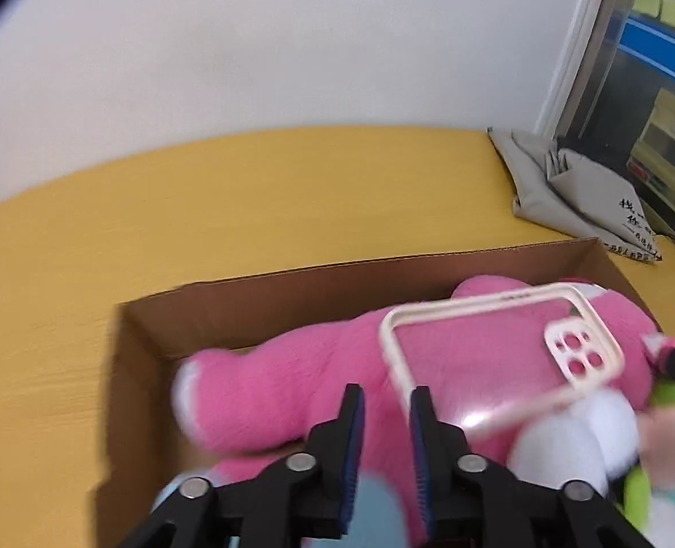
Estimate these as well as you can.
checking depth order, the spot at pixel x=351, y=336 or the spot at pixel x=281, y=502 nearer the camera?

the spot at pixel x=281, y=502

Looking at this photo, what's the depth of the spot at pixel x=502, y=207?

0.481 m

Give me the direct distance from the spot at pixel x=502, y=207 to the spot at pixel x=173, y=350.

0.469 m

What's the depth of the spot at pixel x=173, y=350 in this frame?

0.259 m

